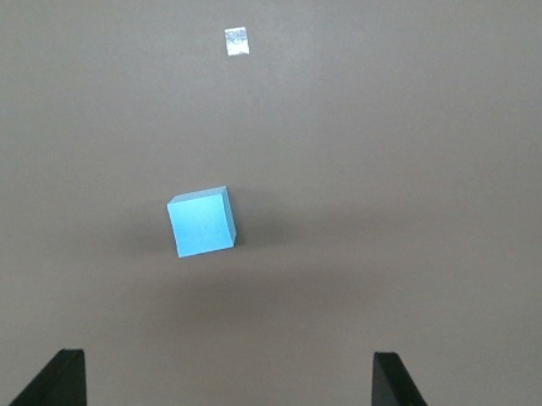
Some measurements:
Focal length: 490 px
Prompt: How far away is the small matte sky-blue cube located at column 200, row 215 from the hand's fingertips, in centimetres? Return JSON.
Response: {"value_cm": 36.4}

